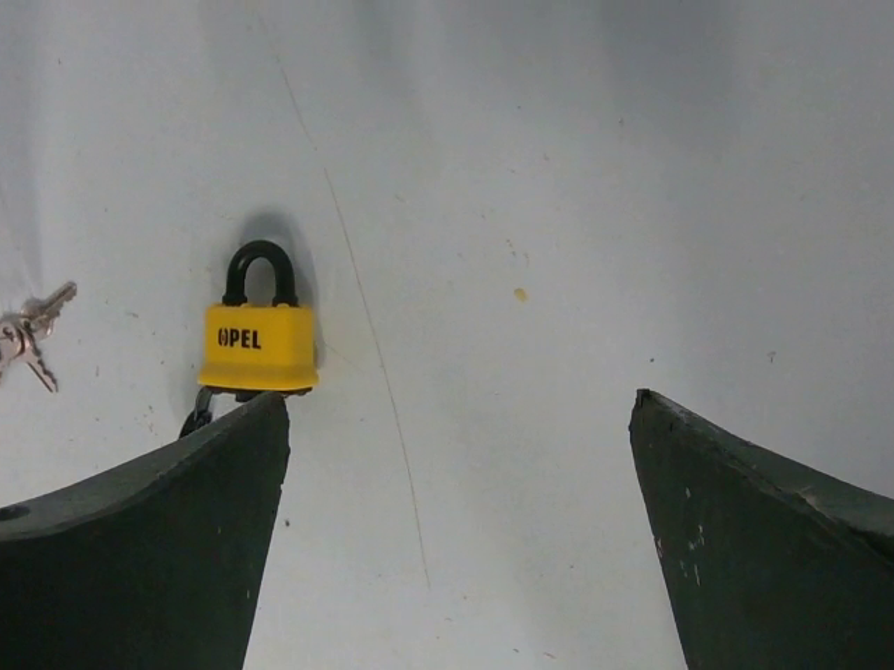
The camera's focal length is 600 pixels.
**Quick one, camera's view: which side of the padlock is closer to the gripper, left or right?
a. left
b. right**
b

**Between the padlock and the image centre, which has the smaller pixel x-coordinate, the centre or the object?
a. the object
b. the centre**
a

